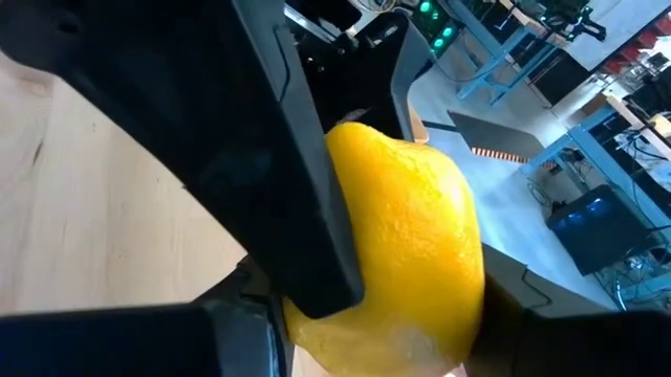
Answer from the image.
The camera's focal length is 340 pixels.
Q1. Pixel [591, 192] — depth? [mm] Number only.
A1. 2540

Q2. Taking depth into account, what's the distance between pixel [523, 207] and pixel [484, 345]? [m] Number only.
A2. 2.844

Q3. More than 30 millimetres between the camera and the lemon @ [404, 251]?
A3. Yes.

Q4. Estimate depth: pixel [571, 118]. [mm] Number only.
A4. 3686

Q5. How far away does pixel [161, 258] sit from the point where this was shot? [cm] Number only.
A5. 28.2

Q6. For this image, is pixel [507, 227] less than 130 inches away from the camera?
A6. Yes.

